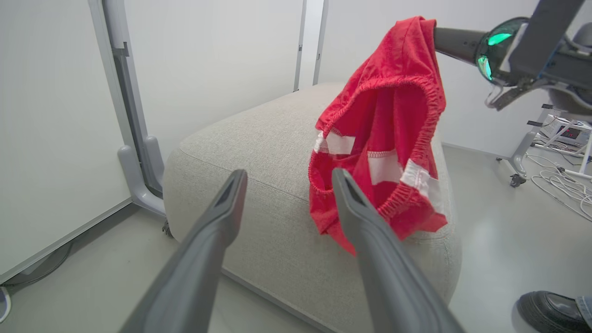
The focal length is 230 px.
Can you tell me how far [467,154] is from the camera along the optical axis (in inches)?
51.10

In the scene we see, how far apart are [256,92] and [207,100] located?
0.342 metres

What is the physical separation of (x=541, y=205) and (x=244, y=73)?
4.752 ft

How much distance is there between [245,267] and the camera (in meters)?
0.421

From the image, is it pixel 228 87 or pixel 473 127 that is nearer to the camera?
pixel 228 87

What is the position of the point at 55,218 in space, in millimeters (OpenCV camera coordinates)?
(-565, 141, 502)

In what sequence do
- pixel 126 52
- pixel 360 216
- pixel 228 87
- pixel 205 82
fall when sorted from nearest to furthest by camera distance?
pixel 360 216 < pixel 126 52 < pixel 205 82 < pixel 228 87

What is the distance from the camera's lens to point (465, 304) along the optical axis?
540mm

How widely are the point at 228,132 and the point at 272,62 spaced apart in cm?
85.4

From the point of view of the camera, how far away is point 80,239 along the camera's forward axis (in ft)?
2.027

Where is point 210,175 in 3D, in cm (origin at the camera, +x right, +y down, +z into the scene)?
(-15.0, 2.9, 39.8)

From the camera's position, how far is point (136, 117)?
627 millimetres

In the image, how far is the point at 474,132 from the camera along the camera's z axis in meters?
1.265

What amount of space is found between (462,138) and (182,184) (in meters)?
1.498

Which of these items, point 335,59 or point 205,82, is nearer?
point 205,82

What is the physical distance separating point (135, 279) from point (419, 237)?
2.086ft

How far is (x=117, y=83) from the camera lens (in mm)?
557

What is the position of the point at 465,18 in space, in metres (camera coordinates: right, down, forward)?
(0.779, -0.649, 1.007)

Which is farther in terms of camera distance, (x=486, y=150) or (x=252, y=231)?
(x=486, y=150)

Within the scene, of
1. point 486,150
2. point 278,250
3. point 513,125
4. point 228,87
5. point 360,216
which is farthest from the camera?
point 486,150

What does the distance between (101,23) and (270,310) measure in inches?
29.76

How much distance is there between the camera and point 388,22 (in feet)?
3.741

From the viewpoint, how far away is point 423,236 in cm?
28.9
